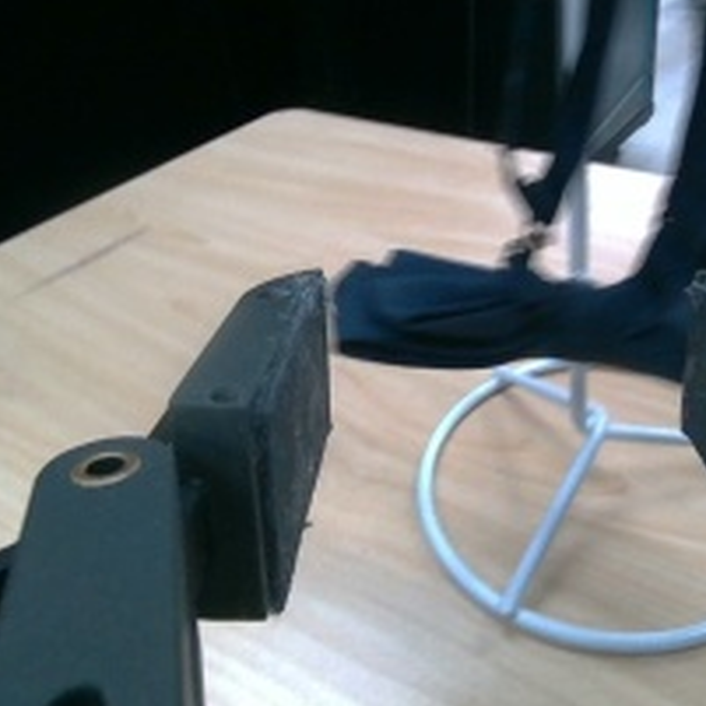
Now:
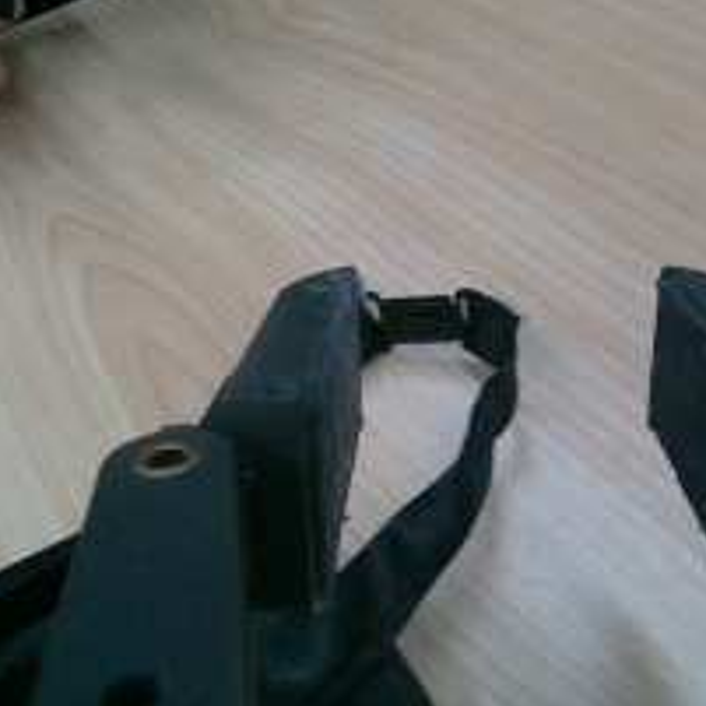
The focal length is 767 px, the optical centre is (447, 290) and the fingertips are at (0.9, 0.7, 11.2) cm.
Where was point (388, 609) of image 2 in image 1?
out of view
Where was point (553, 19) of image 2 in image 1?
[119, 359]
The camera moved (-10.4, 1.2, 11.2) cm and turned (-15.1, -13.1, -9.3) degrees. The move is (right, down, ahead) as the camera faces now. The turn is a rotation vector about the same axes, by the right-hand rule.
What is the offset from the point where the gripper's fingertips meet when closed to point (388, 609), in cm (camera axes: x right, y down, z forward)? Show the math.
In image 1: out of view, so can't triangulate
Depth ≈ 12.6 cm
Right of the camera = (x − centre x) × depth / focal length = (388 − 447) × 12.6 / 767 = -1.0 cm
Down from the camera = (y − centre y) × depth / focal length = (609 − 290) × 12.6 / 767 = 5.2 cm
From the fingertips = (right, down, depth) − fingertips = (-1.0, 5.2, 12.6) − (0.9, 0.7, 11.2) = (-1.9, 4.5, 1.4) cm
Would the fingertips close on that exact spot? no
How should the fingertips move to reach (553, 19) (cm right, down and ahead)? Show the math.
In image 1: (119, 359)
Lens distortion: small
Without the rotation = (119, 359) rotated by (15.1, 13.1, 9.3) degrees = (317, 120)
Shift in x = 317 − 553 = -236 px
Pixels from centre = 317 − 447 = -130 px
Depth = (focal length × move right − pixels from centre × move ahead) / shift = (767 × (-10.4) − (-130) × 11.2) / (-236) = (-7976.8 − (-1456)) / (-236) = -6520.8 / (-236) = 27.6 cm
Right of the camera = (x − centre x) × depth / focal length = (553 − 447) × 27.6 / 767 = 3.8 cm
Down from the camera = (y − centre y) × depth / focal length = (19 − 290) × 27.6 / 767 = -9.8 cm
From the fingertips = (right, down, depth) − fingertips = (3.8, -9.8, 27.6) − (0.9, 0.7, 11.2) = (2.9, -10.5, 16.4) cm
Would the fingertips close on that exact spot? no
